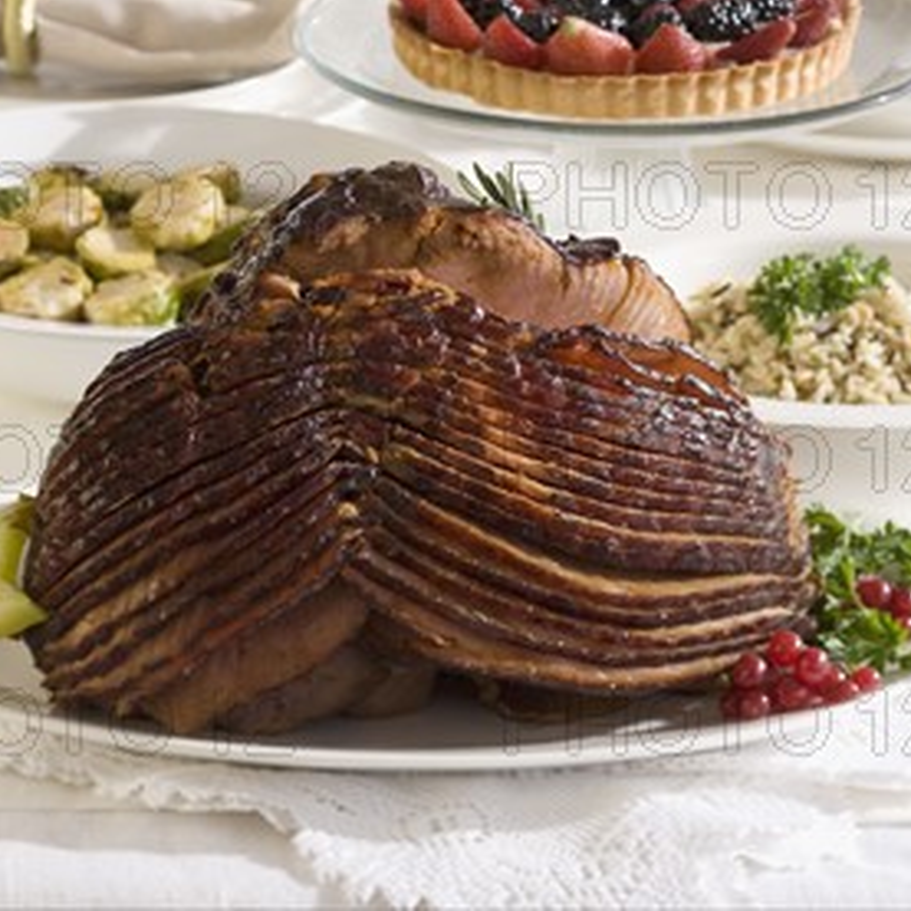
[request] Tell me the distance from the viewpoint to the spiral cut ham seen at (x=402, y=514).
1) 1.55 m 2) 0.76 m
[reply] 1
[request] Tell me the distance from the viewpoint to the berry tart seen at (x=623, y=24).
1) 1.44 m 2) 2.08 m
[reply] 2
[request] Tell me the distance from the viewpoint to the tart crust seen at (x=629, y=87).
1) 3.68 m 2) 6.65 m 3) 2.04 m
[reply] 3
